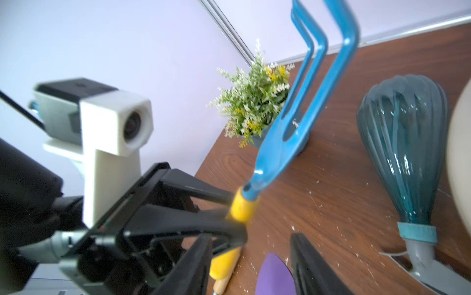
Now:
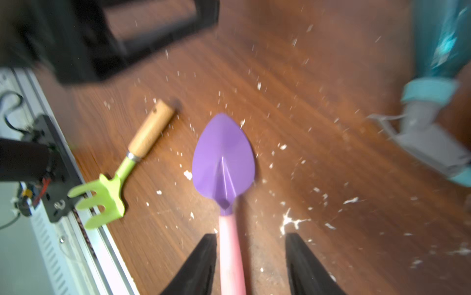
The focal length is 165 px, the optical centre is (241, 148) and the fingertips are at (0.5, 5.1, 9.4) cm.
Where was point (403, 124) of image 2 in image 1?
[411, 260]
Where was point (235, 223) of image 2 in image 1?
out of view
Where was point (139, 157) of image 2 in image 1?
[220, 294]
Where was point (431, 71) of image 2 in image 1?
[409, 217]
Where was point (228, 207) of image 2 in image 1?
out of view
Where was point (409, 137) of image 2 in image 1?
[420, 274]
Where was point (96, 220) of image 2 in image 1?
out of view
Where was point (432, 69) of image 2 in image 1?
[410, 215]
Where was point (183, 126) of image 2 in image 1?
[247, 265]
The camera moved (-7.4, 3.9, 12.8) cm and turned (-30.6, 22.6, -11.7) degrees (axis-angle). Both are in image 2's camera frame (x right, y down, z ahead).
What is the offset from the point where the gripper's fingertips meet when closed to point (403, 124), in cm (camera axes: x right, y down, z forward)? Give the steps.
Same point in image 1: (411, 260)
Lens distortion: small
Without the rotation = (411, 260) rotated by (30.6, -22.6, 11.7) degrees = (287, 162)
Disparity in x = 287 - 403 = -116 px
Pixels from centre = 287 - 241 = 46 px
Depth = (focal length * move right - pixels from centre * move ahead) / disparity = (165 * (-7.4) - 46 * 12.8) / (-116) = (-1221 - 588.8) / (-116) = -1809.8 / (-116) = 15.6 cm
Right of the camera ~ 15.3 cm
Down from the camera ~ -2.1 cm
From the fingertips = (right, down, depth) - fingertips = (15.3, -2.1, 15.6) - (0.5, 5.1, 9.4) = (14.8, -7.2, 6.2) cm
Between the fingers? no
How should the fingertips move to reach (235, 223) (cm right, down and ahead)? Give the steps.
Same point in image 1: out of view, so can't triangulate
Estimated depth ~ 18.1 cm
Right of the camera ~ -0.7 cm
Down from the camera ~ 7.7 cm
From the fingertips = (right, down, depth) - fingertips = (-0.7, 7.7, 18.1) - (0.5, 5.1, 9.4) = (-1.2, 2.6, 8.7) cm
Between the fingers? no
